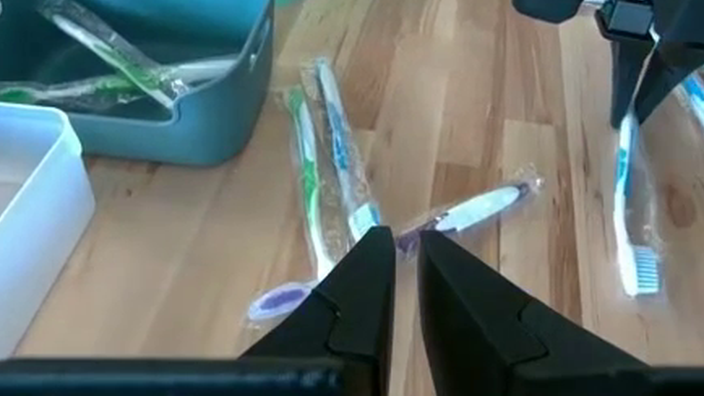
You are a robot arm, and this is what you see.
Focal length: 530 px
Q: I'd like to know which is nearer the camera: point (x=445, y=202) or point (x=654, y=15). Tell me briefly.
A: Looks like point (x=654, y=15).
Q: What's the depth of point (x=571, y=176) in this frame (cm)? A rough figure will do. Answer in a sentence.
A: I'd estimate 34 cm.
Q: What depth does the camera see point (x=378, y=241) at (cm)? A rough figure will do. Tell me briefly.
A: Roughly 10 cm from the viewpoint.
